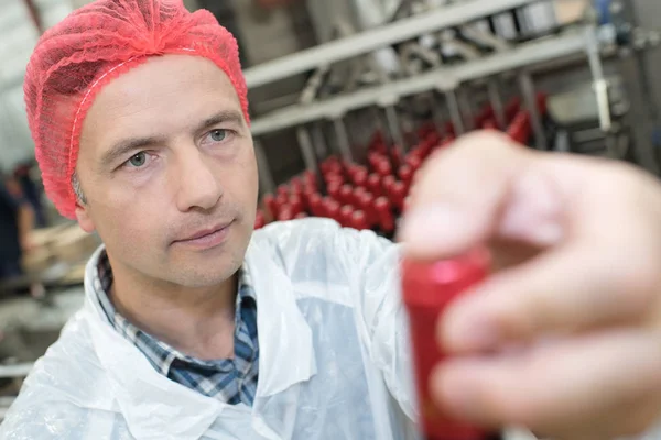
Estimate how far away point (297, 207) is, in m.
2.367
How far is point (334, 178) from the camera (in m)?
2.475
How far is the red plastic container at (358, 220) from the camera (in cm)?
200.6
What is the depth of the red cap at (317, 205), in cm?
229.1
